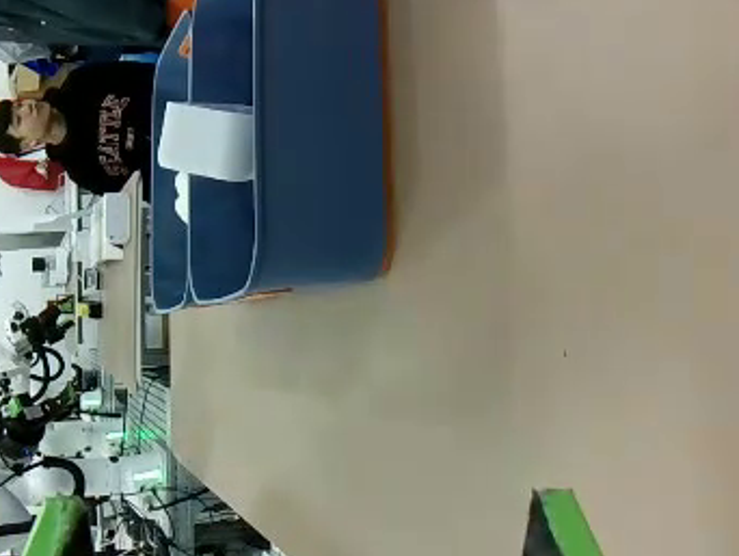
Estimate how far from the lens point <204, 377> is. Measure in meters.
Its depth is about 1.03 meters.
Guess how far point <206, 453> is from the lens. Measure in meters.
1.03 meters from the camera.
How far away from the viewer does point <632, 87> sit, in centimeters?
About 31 centimeters from the camera.
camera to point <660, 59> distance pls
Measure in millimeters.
Depth: 296 millimeters.
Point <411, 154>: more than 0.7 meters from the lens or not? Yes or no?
No.
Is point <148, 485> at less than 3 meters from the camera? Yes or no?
Yes.
